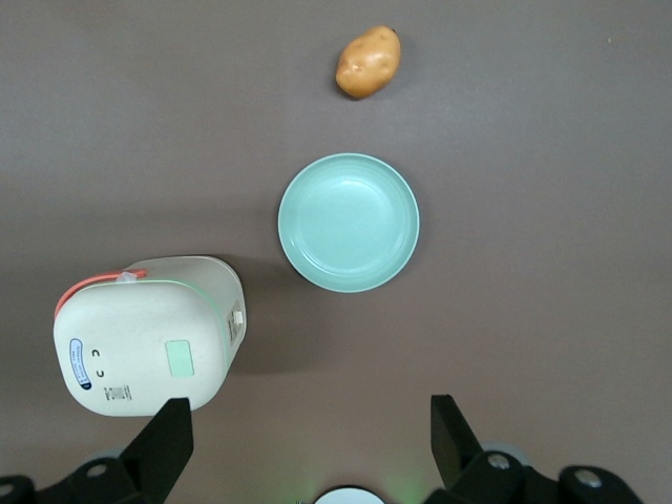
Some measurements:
camera depth of the surface at (167, 198): 59 cm
depth to the surface at (497, 119): 56 cm
Distance (the surface at (143, 249), the surface at (167, 198)): 9 cm
the surface at (461, 366) distance from viewpoint: 65 cm
the surface at (374, 280) → the surface at (497, 119) length: 29 cm
